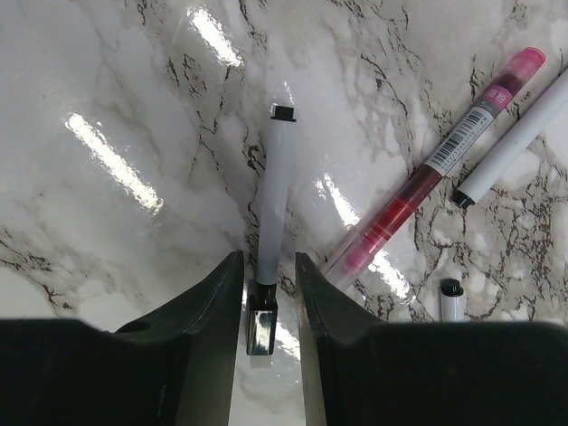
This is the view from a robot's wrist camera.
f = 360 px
Estimate how far from the lens pixel x=222, y=175 is. Answer in centimeters. Answer in JSON.
Answer:
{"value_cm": 14.0}
Camera distance of pixel x=394, y=236 (centimeters)? Answer in JSON.
Answer:
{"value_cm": 15.9}
How far is pixel x=445, y=52 from where the picture was taken (centimeters)? Answer in JSON.
Answer:
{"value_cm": 13.8}
What is the depth value of pixel x=407, y=274 (centimeters)? Answer in JSON.
Answer:
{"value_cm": 16.6}
Estimate the distance between the camera and pixel x=42, y=52. Answer in centimeters. Answer in JSON.
Answer:
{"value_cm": 12.0}
What's the distance from my viewpoint to pixel x=48, y=216 (centimeters)? Answer in JSON.
Answer:
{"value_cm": 13.6}
